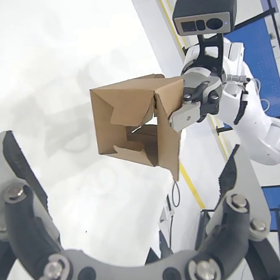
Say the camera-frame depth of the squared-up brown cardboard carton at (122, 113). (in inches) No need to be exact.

8 in

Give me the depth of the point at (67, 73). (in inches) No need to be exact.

13 in

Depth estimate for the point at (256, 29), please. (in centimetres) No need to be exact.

243 cm

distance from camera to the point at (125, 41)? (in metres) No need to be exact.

0.52 m

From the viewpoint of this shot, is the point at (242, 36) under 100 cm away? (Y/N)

N

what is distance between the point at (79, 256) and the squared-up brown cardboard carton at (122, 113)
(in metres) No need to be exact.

0.16 m

